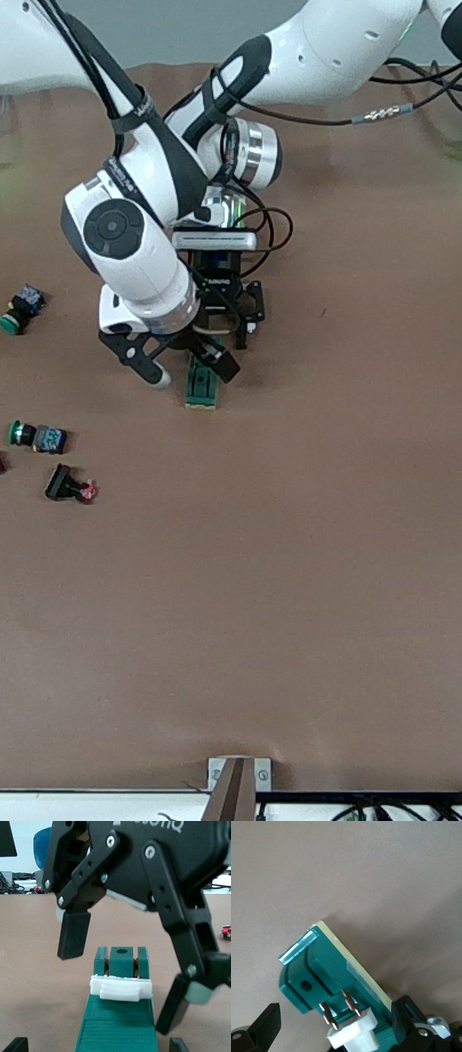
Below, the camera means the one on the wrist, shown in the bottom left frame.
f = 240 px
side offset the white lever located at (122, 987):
0.015 m to the right
